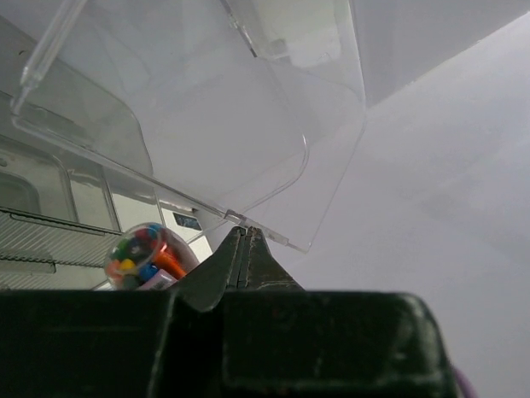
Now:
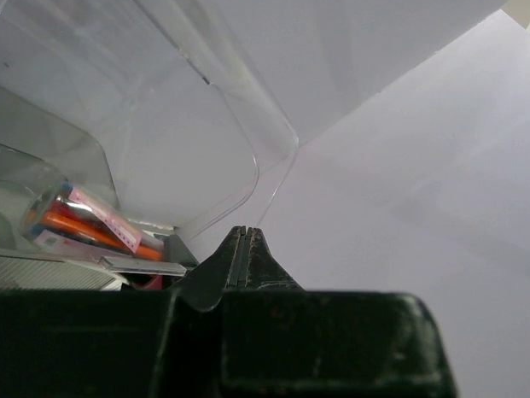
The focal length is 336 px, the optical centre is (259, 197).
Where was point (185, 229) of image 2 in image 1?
[205, 212]
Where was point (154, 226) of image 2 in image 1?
[172, 206]
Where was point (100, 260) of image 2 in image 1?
moved
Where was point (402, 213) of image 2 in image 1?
[429, 209]
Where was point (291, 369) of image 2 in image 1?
on the gripper
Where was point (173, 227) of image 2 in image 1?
[192, 209]
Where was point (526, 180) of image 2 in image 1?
out of view
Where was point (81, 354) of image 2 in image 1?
on the gripper
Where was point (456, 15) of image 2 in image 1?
[506, 2]
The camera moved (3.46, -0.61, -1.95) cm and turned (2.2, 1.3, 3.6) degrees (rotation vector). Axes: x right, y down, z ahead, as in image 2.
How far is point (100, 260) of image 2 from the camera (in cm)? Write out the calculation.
Same point in image 1: it moved, so can't triangulate
Estimated depth ≈ 22.9 cm
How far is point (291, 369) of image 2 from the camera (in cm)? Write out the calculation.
Same point in image 1: it moves with the camera, so can't triangulate
Estimated depth ≈ 3.0 cm
